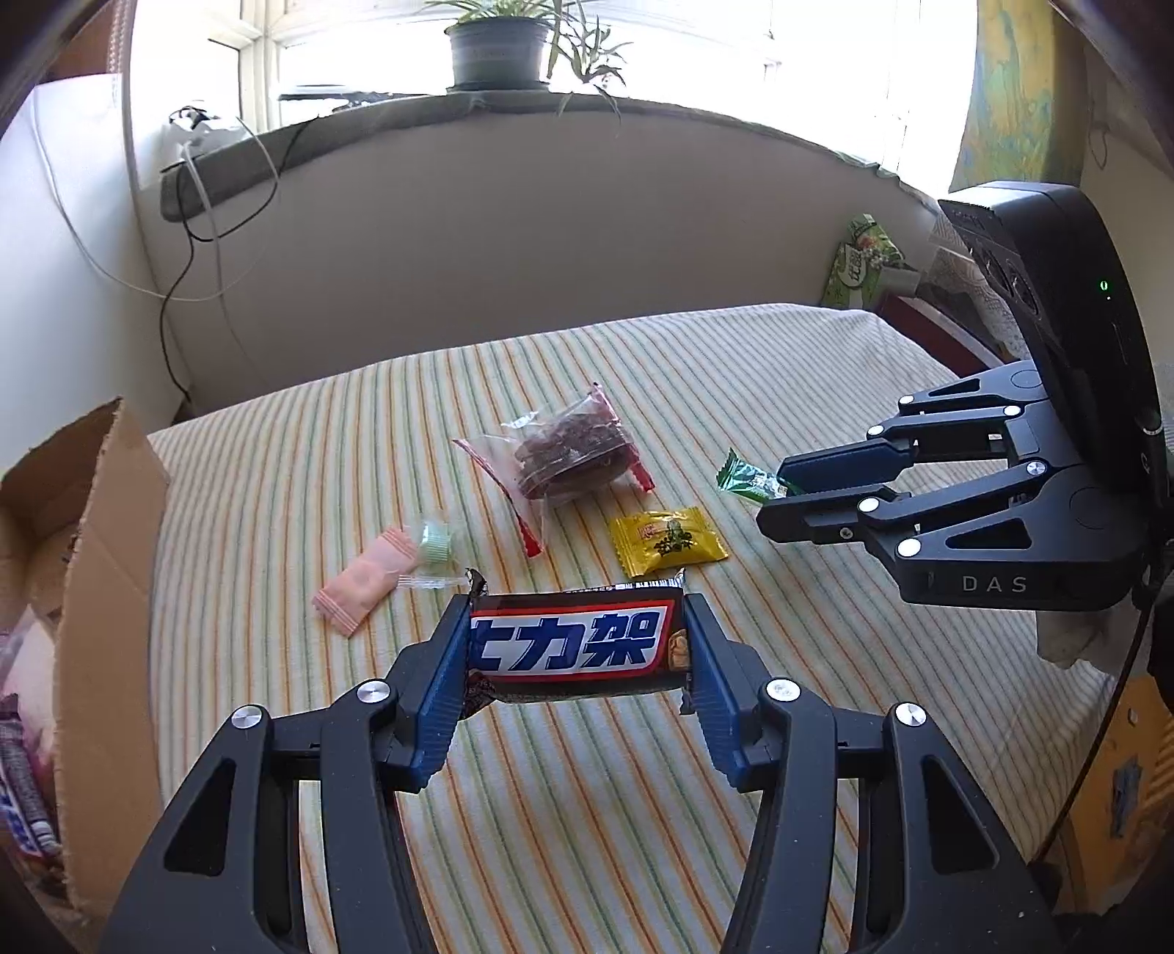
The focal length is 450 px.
Q: Suppose a light puff of air blows the pink sachet seen at column 368, row 577 slightly toward the camera's right. Do the pink sachet seen at column 368, row 577 and the yellow candy seen at column 650, row 541 end up further apart or closer together?
A: closer together
Q: If something struck the pink sachet seen at column 368, row 577 on its left as seen in the photo, would the pink sachet seen at column 368, row 577 move toward the middle or the edge of the frame?
A: the middle
